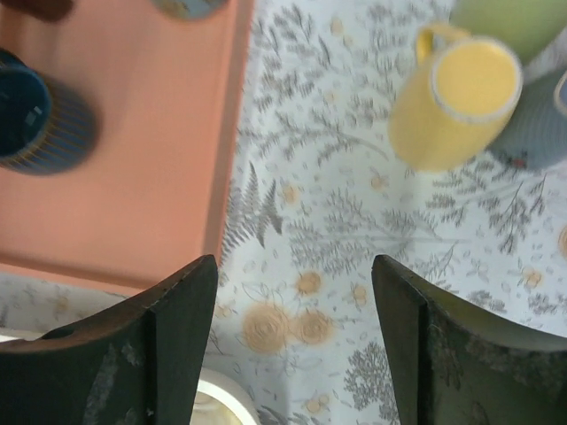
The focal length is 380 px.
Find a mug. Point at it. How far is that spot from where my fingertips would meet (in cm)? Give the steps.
Where the fingertips would meet: pixel (293, 264), depth ≈ 14.9 cm
Mug: pixel (457, 99), depth ≈ 23.6 cm
Ahead = object depth - fingertip depth = 23.6 - 14.9 = 8.7 cm
Right of the fingertips ≈ 10.1 cm
Down from the fingertips ≈ -9.1 cm
Total distance = √(ahead² + right² + down²) = √(8.7² + 10.1² + (-9.1)²) = 16.1 cm
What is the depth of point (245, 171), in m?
0.352
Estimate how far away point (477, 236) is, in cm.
32.8
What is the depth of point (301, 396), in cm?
33.3
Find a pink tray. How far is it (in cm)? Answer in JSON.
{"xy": [100, 226], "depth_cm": 34.7}
